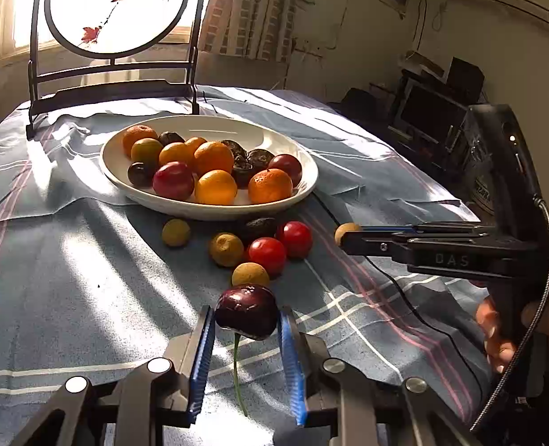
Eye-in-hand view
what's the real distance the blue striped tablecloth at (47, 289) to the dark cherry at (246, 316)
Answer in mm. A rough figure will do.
159mm
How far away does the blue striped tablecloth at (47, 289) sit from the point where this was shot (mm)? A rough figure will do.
I'd say 146mm.
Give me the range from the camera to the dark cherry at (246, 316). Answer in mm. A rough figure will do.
111mm, roughly.
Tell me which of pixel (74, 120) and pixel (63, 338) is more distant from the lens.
Pixel (74, 120) is deeper.
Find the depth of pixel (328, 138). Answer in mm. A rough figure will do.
Approximately 570mm.
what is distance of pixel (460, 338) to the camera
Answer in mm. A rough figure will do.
Looks like 184mm.
